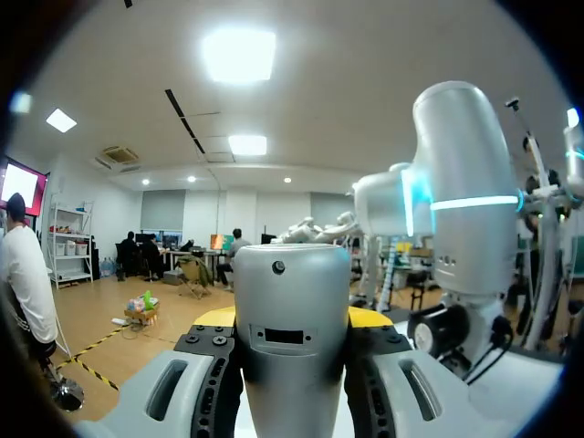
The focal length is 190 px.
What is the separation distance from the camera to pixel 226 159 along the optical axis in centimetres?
347.6

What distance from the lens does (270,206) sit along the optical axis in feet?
15.876

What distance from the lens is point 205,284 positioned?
306.3 centimetres

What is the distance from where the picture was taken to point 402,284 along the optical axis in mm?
3470

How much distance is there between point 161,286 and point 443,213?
4.411 metres

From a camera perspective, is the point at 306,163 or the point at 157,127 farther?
the point at 306,163

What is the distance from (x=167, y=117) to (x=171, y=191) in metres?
3.123

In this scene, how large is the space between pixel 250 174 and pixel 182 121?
2147 mm

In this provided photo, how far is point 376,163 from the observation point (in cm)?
359.5

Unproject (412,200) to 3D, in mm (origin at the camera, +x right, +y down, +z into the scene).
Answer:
(116, -26, 167)

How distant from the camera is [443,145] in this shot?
0.114 meters

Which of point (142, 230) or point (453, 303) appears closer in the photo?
point (453, 303)

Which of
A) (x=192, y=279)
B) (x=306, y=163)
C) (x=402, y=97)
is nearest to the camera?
(x=402, y=97)

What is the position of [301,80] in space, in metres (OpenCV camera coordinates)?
(0.049, -1.490, 1.575)

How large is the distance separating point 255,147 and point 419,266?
301.0 centimetres

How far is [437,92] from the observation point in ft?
0.344

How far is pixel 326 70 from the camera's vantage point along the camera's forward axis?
1411mm
